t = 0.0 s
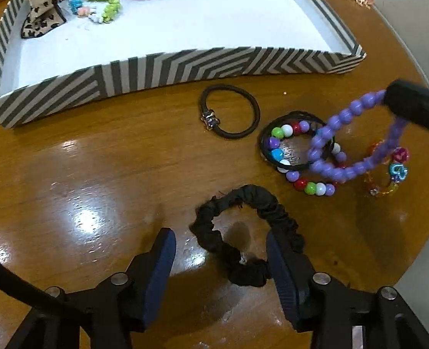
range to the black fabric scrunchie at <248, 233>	14.6 centimeters
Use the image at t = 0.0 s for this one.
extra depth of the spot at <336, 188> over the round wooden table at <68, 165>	4.7 centimeters
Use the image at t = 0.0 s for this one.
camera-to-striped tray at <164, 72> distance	13.6 centimeters
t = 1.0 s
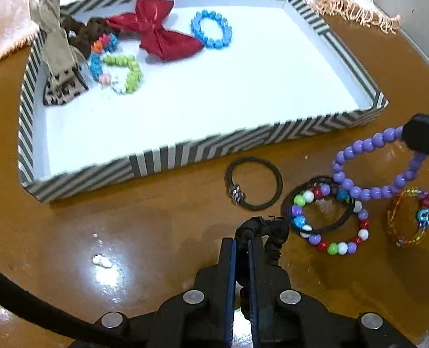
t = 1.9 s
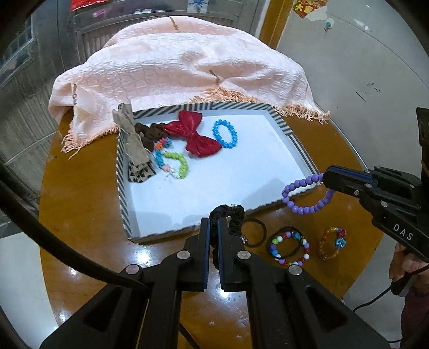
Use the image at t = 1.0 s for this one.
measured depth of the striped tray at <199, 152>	18.3 centimeters
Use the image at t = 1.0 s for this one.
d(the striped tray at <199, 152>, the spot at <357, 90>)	20.3 centimeters
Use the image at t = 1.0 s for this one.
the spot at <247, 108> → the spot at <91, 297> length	20.0 centimeters
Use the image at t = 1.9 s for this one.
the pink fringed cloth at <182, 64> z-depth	30.5 centimeters
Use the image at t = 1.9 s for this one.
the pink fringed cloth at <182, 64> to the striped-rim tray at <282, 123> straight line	26.4 centimeters
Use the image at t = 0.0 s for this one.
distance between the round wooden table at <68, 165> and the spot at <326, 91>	22.9 centimeters
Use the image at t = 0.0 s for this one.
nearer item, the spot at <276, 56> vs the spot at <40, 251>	the spot at <40, 251>
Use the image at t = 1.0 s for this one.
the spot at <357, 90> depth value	25.7 centimeters
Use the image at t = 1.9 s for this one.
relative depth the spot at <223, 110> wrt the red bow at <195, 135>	5.9 centimeters
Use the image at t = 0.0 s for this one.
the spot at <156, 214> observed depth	13.5 centimeters
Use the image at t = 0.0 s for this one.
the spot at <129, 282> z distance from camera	7.4 centimeters
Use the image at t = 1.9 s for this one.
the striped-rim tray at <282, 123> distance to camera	33.3 centimeters
